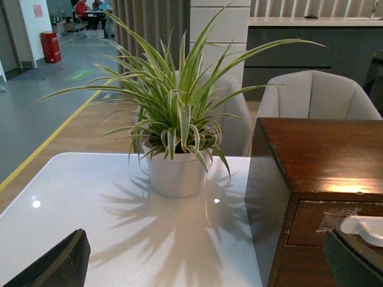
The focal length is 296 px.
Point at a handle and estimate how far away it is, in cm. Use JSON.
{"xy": [380, 230], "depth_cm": 36.5}
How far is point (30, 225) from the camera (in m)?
0.641
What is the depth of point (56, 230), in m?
0.625
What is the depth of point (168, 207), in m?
0.692
